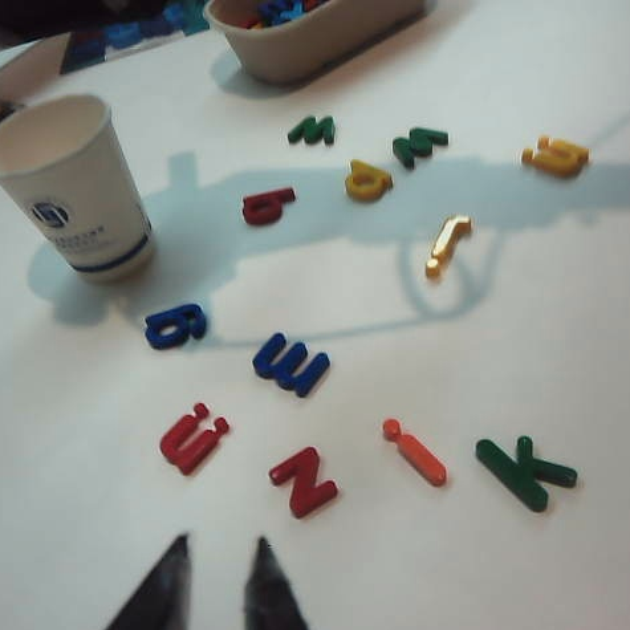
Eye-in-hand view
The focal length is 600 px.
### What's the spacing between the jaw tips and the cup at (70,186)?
24.9 centimeters.

